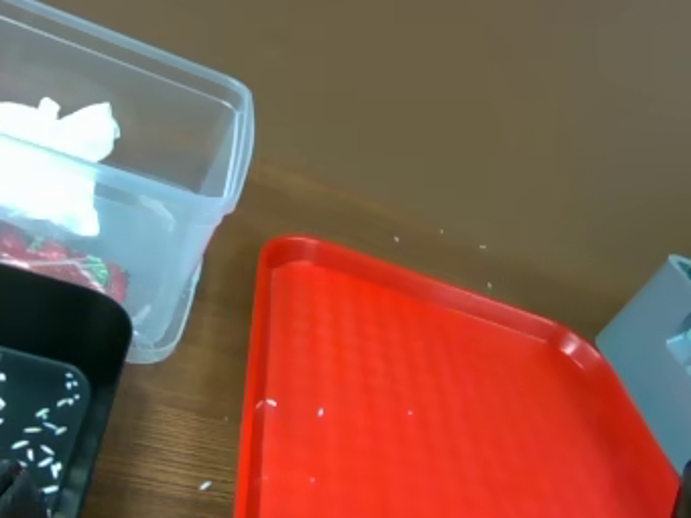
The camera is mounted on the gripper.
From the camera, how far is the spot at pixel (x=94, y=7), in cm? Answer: 53.9
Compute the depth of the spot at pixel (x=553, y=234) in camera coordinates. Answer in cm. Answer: 69.2
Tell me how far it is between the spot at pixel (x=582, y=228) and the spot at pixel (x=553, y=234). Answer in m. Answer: 0.031
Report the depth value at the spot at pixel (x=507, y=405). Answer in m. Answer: 0.445
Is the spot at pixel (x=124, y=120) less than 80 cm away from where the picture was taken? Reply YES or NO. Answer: YES.
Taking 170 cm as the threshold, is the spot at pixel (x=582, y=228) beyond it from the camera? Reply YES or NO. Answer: NO.
